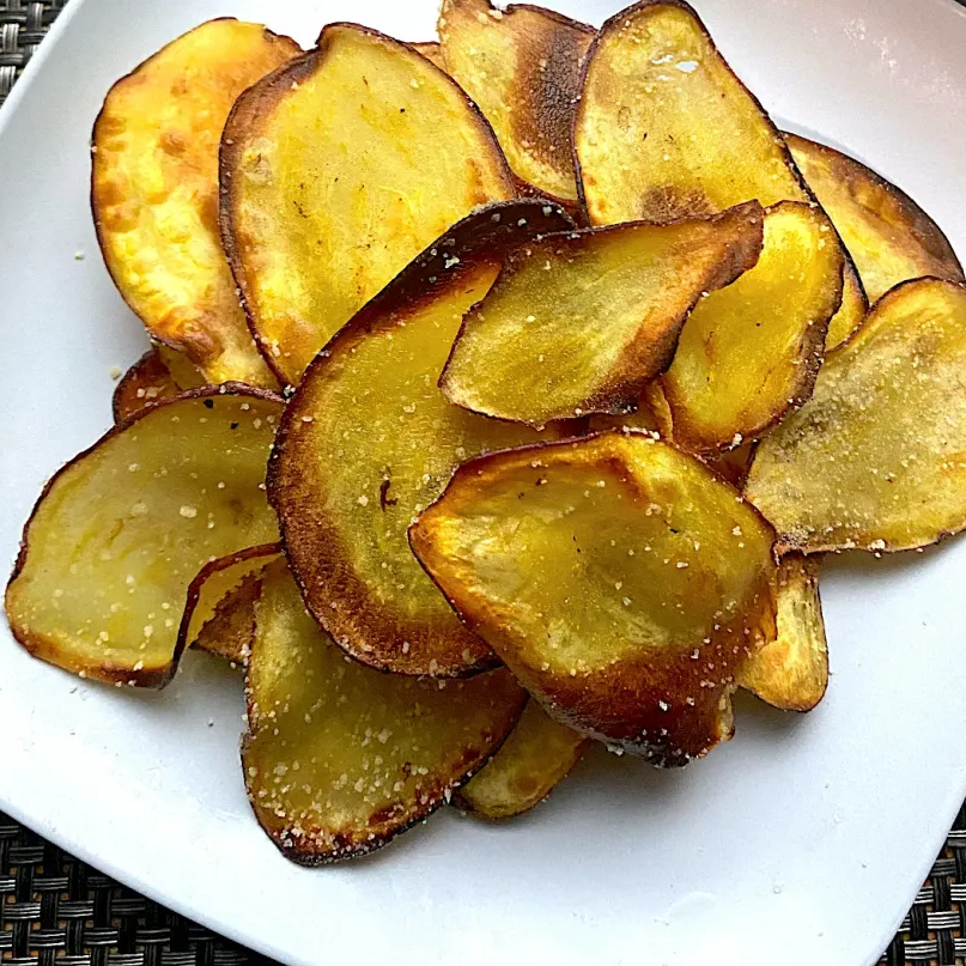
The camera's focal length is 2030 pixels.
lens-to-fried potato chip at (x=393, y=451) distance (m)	0.33
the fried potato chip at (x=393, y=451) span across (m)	0.04
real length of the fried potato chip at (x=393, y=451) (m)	0.07
